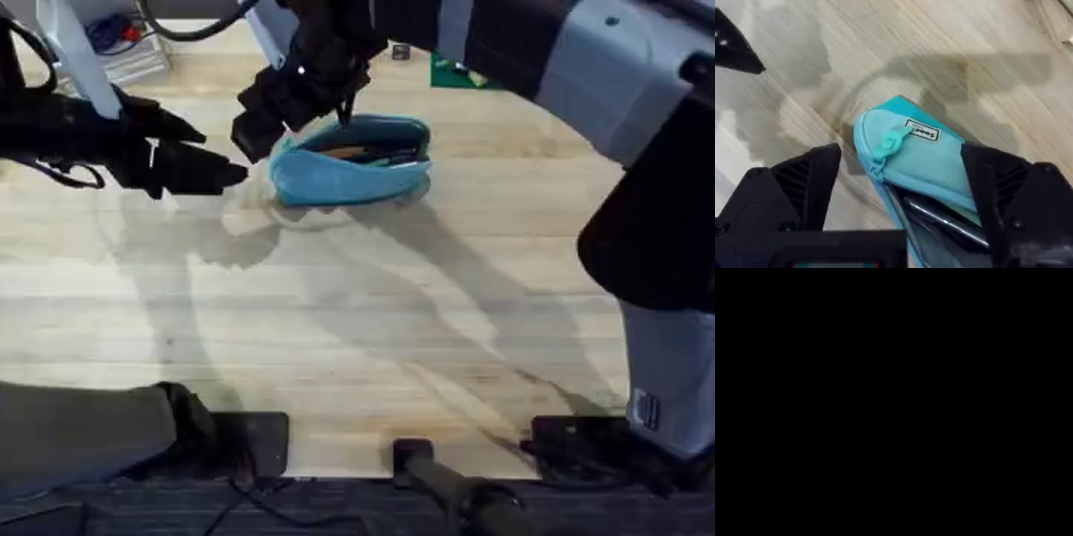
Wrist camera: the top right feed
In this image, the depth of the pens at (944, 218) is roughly 26 cm.
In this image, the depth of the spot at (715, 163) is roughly 33 cm.
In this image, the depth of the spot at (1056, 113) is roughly 28 cm.
